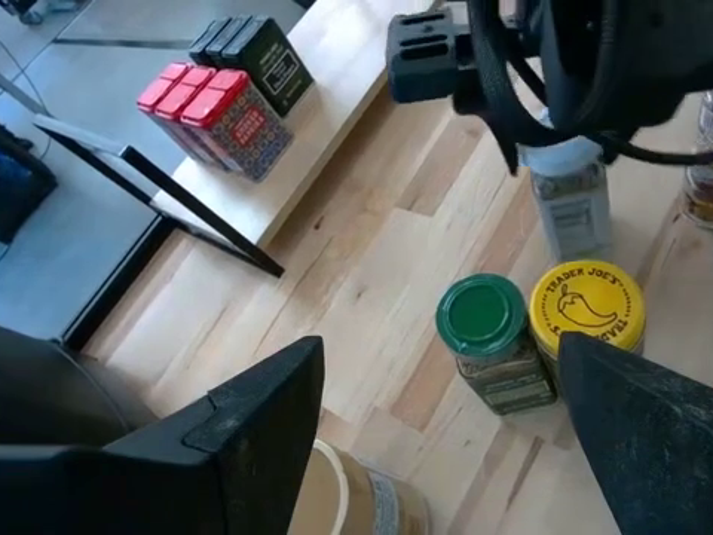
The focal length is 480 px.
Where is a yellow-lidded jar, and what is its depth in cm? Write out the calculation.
Position in the image: (587, 299)
Opposite edges: (533, 334), (641, 291)
Apparent size = √((641 - 533)² + (334 - 291)²) = 116 px
True size ≈ 5.0 cm
Depth = focal length · true size / apparent size = 480 · 5.0 / 116 = 20.7 cm
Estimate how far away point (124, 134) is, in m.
2.587
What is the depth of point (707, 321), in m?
0.290
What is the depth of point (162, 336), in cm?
48.8
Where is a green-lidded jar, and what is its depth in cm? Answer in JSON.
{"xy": [482, 309], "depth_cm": 23.5}
